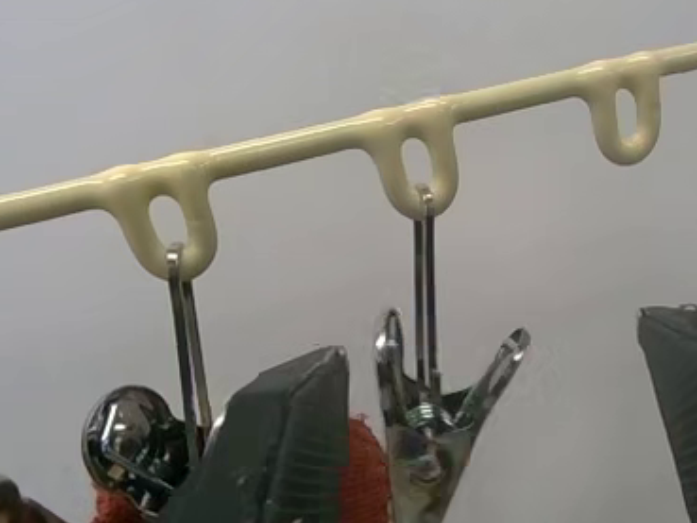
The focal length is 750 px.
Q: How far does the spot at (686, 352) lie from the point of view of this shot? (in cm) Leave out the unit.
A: 8
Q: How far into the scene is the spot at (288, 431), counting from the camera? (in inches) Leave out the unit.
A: 3
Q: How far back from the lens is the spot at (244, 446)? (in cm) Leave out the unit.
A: 8
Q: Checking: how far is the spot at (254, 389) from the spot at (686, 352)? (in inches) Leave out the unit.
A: 2
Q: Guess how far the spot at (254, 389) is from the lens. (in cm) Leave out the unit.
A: 9
